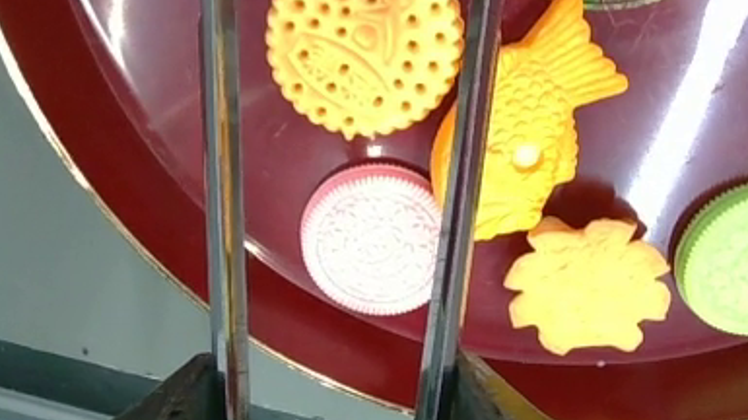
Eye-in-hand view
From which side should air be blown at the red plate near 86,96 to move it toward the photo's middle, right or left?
left

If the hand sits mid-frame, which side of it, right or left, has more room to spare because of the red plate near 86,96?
right

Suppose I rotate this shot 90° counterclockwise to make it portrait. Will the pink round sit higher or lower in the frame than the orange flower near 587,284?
lower

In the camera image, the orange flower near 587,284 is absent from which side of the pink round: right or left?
left

